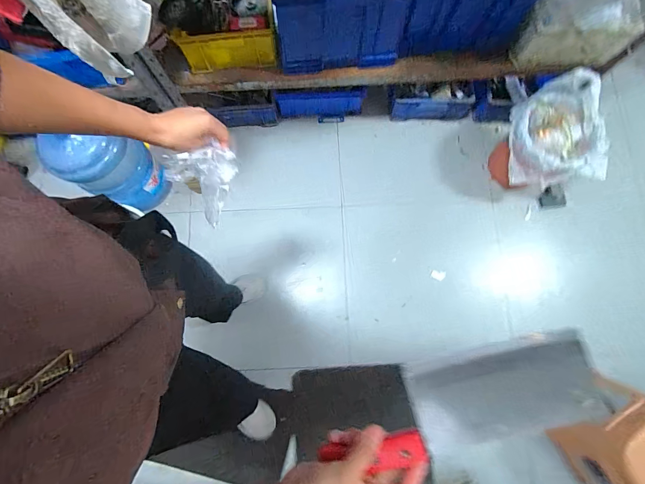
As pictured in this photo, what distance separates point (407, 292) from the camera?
1.183 metres

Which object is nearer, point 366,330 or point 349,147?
point 366,330

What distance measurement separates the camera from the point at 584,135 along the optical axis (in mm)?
1080

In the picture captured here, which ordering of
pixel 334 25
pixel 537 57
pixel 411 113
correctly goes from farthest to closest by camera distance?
pixel 411 113 → pixel 537 57 → pixel 334 25

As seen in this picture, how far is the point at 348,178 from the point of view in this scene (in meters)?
1.337

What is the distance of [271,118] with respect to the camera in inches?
51.00

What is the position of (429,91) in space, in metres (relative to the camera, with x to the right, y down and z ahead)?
(0.389, -0.548, 1.191)

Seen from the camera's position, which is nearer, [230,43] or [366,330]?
[230,43]

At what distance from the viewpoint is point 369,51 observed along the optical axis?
39.68 inches

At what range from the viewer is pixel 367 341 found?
116.8 centimetres

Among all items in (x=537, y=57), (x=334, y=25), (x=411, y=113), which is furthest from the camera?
(x=411, y=113)

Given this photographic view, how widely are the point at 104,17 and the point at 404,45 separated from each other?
79.9 cm

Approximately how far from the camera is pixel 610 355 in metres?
1.219

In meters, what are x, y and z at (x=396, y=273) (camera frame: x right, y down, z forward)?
(0.272, 0.119, 1.210)

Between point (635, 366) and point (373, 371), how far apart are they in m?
0.954

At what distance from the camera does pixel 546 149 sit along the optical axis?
1062 millimetres

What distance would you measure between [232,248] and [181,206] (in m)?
0.259

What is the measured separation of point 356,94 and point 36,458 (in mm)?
1278

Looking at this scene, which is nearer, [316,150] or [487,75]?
[487,75]

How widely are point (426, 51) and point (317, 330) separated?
1.004 metres

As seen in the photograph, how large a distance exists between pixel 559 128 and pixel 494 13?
0.427 metres

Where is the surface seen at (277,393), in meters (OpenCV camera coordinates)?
(-0.154, 0.523, 1.123)

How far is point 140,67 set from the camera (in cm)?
97.6
